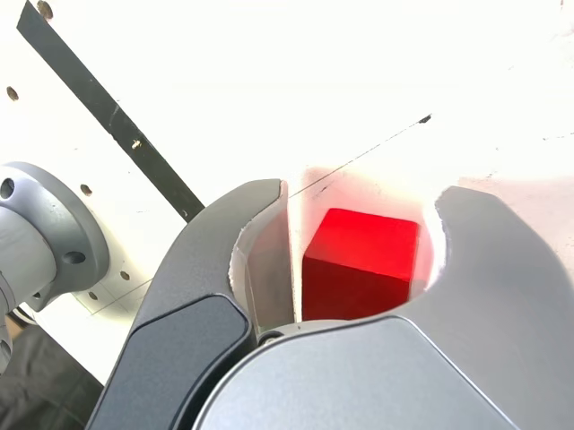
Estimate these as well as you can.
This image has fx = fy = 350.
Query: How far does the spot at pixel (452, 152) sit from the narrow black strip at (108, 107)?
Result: about 7 inches
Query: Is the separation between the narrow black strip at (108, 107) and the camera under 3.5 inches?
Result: no
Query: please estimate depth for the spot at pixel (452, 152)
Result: about 5 inches
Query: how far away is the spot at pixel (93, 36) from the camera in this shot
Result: about 6 inches
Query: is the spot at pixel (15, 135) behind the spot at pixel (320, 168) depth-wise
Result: yes
